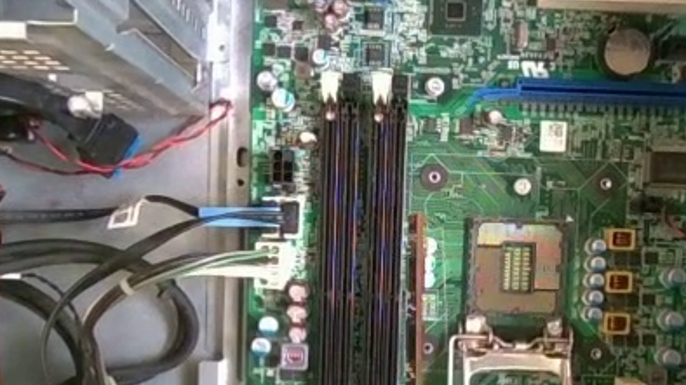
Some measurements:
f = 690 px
Across, is the square chip socket bigger than 2 centimetres? Return a boolean. true
From where this photo was taken, how far away is the green board in centimeters? No need to be exact. Tell me briefly. Its depth is about 30 centimetres.
What's the straight distance from the green board near (x=538, y=108) over to the square chip socket near (x=519, y=267) in centimeters? No need to be exact. Tell me briefly. approx 7 centimetres
